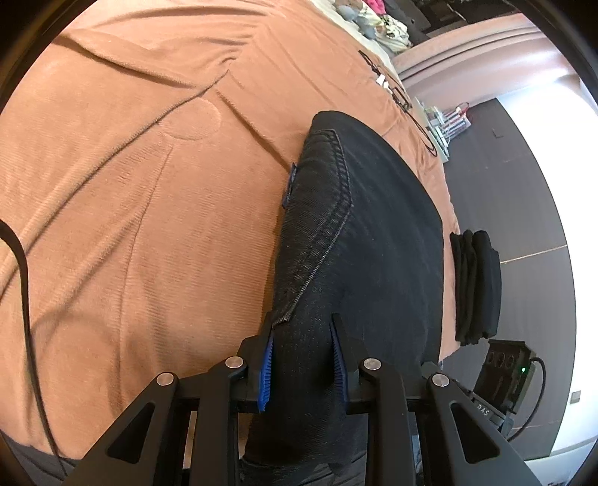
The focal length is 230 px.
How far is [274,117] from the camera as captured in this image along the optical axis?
0.625 ft

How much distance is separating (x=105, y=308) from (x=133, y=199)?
0.202 feet

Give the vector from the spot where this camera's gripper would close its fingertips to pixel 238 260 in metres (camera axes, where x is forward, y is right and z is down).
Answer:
(0.013, -0.038, -0.034)

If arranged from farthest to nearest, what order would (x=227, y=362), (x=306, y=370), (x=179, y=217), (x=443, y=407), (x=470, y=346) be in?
(x=470, y=346) > (x=179, y=217) > (x=306, y=370) > (x=227, y=362) > (x=443, y=407)

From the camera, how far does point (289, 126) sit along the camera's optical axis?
0.662 ft

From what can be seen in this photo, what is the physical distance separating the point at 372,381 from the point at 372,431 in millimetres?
20

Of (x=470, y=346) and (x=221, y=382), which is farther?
(x=470, y=346)

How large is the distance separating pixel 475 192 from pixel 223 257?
1776mm

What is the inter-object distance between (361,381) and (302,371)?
0.04 meters

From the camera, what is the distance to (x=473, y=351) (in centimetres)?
110.9

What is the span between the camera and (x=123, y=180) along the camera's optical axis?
9.9 cm

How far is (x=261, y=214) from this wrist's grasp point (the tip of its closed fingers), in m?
0.08

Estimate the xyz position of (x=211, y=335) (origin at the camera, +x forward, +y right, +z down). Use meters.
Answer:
(0.122, -0.050, 0.045)

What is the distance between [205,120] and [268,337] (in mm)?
158

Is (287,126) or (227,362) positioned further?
(287,126)

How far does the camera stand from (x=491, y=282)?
0.49m

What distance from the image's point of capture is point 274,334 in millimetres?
99

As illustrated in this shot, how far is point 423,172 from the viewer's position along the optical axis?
502 millimetres

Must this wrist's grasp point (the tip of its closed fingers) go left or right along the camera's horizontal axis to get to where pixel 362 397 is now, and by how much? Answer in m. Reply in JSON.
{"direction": "right", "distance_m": 0.021}

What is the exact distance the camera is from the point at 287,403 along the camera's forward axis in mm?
92

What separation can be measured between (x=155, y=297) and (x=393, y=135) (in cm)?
49.7

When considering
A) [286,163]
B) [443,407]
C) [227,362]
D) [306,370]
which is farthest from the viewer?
[286,163]

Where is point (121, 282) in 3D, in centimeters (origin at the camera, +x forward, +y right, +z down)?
(9.3, -9.2, 1.3)

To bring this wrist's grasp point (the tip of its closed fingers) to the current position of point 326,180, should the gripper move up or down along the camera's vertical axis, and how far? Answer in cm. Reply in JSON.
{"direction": "up", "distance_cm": 8.4}

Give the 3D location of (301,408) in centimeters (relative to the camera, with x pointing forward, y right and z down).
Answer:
(9.4, 0.1, 7.2)

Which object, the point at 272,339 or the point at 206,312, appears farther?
the point at 206,312

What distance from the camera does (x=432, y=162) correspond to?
0.58 m
